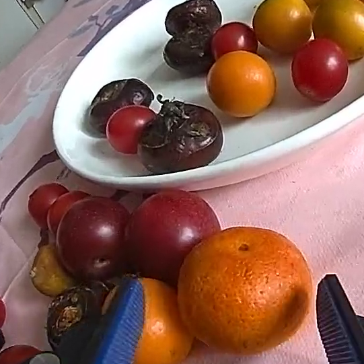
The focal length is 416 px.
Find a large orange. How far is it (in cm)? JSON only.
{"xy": [245, 291], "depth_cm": 12.4}
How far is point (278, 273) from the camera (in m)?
0.13
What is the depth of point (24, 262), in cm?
23.4
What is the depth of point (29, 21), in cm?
138.3
